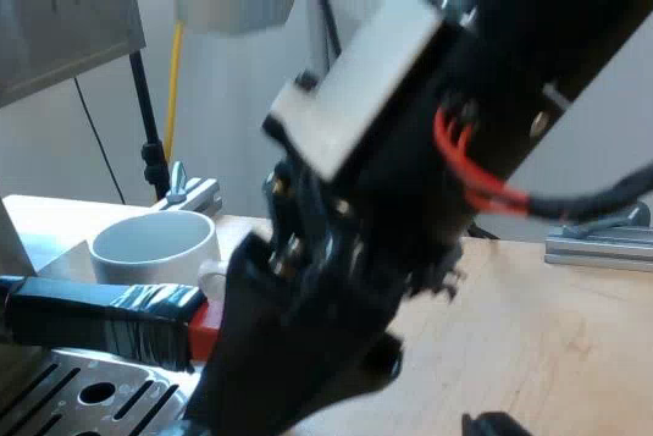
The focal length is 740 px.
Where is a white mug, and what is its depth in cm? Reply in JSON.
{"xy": [153, 248], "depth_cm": 51.3}
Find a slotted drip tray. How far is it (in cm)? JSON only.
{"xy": [49, 428], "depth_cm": 37.6}
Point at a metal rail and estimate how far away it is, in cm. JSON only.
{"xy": [623, 244], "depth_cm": 56.4}
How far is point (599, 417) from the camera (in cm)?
43.2
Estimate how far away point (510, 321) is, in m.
0.527
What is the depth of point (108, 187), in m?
1.482
